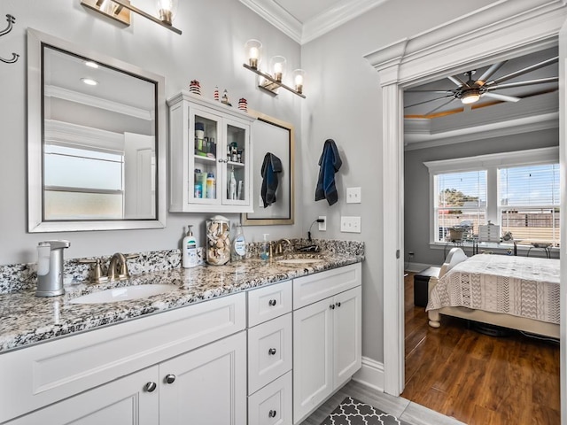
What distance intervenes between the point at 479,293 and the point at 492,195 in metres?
3.15

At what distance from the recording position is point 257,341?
1.35 metres

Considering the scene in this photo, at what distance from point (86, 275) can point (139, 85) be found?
3.20ft

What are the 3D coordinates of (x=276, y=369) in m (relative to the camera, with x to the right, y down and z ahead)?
(-0.03, 0.77, 1.45)

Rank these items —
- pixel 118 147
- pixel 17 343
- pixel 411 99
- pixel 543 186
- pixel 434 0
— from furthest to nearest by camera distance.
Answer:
pixel 543 186 → pixel 411 99 → pixel 434 0 → pixel 118 147 → pixel 17 343

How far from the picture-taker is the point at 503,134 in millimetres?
5141

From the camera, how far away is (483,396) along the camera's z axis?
1.97 metres

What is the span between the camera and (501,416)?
177cm

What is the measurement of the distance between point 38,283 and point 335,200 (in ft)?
5.68

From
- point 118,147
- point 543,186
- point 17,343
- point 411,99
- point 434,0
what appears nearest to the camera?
point 17,343

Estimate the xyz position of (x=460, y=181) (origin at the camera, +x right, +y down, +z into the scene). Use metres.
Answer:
(3.38, -0.58, 5.67)

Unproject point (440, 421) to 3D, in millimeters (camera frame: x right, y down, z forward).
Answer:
(917, 1216, 1729)

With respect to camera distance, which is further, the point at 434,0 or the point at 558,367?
the point at 558,367

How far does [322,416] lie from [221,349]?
998 mm

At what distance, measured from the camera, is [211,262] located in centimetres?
175

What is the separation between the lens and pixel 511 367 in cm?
236

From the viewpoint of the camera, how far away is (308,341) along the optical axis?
64.7 inches

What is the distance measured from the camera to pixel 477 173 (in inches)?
215

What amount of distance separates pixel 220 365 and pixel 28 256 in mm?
893

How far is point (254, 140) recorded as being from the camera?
84.6 inches

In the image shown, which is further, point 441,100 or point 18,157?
point 441,100

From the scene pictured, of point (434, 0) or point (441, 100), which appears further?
point (441, 100)

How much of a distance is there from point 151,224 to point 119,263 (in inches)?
10.1
